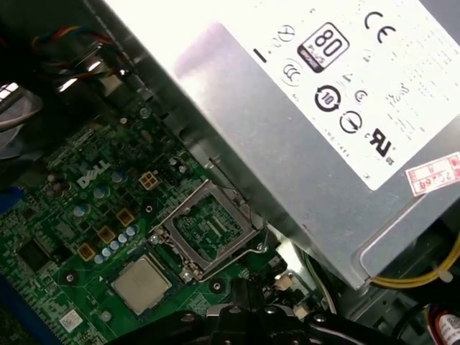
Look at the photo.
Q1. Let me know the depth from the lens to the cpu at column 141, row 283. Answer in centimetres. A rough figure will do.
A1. 20 cm, roughly.

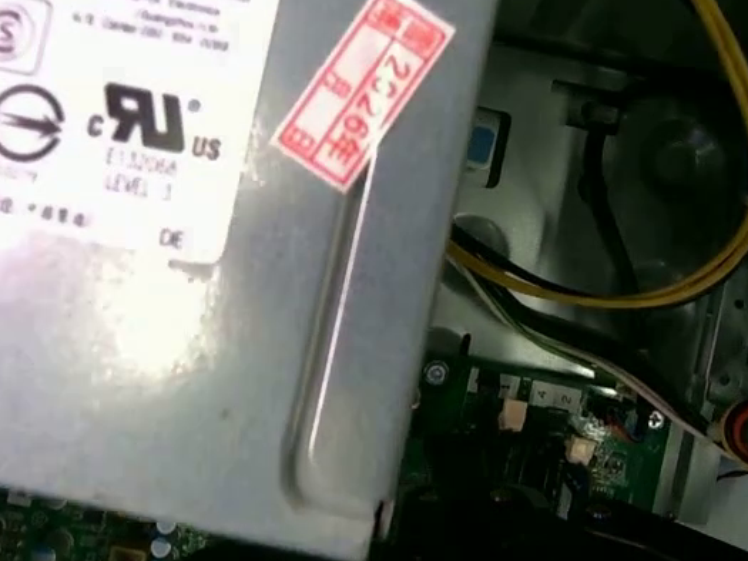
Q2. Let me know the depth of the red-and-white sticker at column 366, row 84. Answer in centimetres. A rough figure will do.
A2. 4 cm, roughly.

